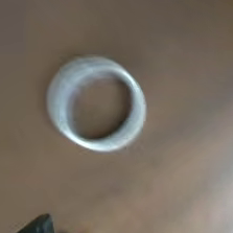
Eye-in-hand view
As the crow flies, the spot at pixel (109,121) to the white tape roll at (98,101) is 2.5 centimeters.
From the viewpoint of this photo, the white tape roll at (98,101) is 38.3 centimeters away.
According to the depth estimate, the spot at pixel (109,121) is 38.2 centimeters from the camera.
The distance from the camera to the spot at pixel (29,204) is 38.3 centimeters.
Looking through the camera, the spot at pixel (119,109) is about 38.1 centimeters away.
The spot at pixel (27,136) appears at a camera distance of 38.7 centimeters.
